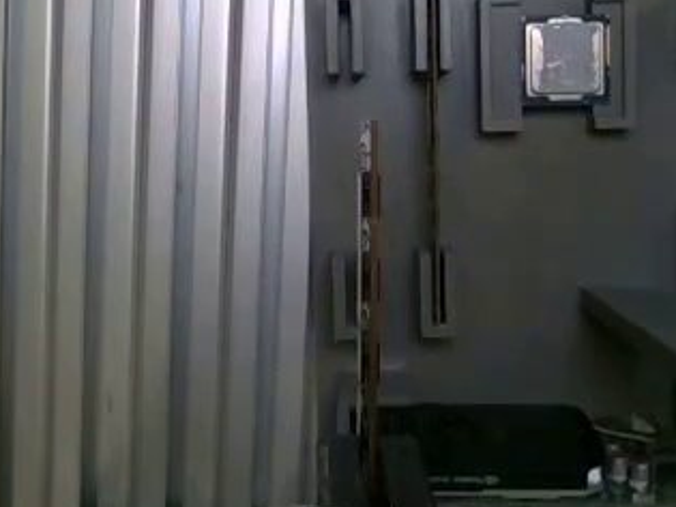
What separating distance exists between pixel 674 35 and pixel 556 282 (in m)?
0.12

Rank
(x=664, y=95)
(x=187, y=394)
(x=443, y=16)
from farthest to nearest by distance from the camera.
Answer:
1. (x=187, y=394)
2. (x=664, y=95)
3. (x=443, y=16)

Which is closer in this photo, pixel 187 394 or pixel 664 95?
pixel 664 95

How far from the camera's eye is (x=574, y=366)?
37.5 centimetres

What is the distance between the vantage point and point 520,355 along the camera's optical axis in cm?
37.4

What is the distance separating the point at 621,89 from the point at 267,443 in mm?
217

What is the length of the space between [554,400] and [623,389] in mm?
30

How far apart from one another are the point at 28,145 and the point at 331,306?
0.496ft

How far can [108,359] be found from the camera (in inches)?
15.03

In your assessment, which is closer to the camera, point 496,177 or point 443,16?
point 443,16

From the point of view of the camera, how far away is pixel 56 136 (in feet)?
1.21

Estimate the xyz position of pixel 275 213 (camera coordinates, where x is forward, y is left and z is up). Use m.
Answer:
(0.372, 0.028, 0.018)

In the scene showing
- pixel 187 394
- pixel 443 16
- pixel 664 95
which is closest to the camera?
pixel 443 16

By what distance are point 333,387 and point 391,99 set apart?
12.9 cm

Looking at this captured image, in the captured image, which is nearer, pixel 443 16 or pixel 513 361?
pixel 443 16

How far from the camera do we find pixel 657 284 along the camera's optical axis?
0.37 metres

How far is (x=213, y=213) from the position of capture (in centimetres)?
37.2

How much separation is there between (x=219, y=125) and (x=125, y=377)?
0.396 ft

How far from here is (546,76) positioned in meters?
0.35

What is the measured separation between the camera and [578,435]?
32.8cm

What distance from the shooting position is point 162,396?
38.4cm

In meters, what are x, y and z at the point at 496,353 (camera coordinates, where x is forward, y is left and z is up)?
(0.374, -0.068, -0.043)

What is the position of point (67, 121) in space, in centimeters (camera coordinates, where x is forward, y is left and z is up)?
(36.6, 11.9, 5.8)
